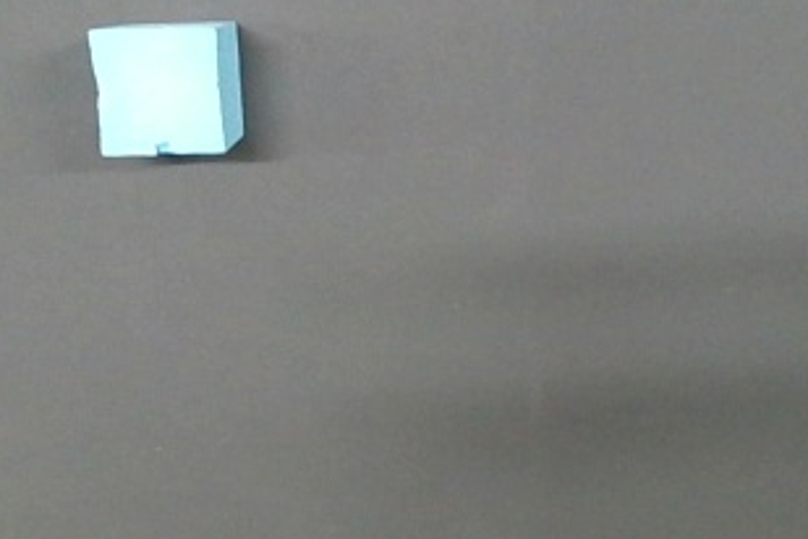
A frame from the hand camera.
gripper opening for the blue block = 67 mm
